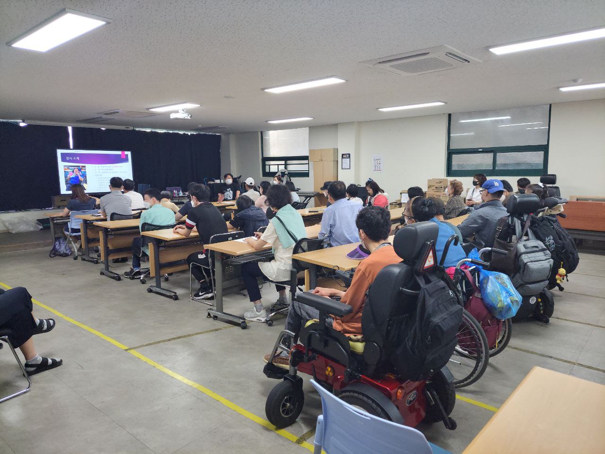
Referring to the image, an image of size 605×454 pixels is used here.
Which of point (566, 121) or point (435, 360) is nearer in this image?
point (435, 360)

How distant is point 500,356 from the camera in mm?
3189

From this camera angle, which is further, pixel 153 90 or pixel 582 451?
pixel 153 90

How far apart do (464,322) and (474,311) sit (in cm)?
17

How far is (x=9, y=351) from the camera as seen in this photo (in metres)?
3.38

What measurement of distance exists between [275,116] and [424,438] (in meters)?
8.30

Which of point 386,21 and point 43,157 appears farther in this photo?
point 43,157

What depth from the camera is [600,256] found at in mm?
6594

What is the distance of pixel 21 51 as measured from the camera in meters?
3.67

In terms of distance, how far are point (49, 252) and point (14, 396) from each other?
5227mm

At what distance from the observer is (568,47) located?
12.3 ft

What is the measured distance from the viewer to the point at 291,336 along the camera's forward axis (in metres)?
2.33

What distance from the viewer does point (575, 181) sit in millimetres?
7406

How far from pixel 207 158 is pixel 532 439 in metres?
12.7

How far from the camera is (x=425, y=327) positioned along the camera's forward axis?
5.59 ft

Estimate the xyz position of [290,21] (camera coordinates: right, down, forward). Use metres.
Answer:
(-0.09, -1.53, 2.99)

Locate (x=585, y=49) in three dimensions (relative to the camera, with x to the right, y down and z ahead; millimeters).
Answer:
(2698, -1692, 3844)

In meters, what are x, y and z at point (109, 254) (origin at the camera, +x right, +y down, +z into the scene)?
(-2.79, 0.40, 5.84)

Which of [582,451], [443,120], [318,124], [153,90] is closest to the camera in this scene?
[582,451]

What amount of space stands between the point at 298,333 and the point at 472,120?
7746 mm

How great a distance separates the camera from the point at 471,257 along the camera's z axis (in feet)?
9.98

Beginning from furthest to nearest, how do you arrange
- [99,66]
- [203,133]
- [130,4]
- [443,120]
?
[203,133] → [443,120] → [99,66] → [130,4]

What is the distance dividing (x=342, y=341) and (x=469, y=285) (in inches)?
45.8
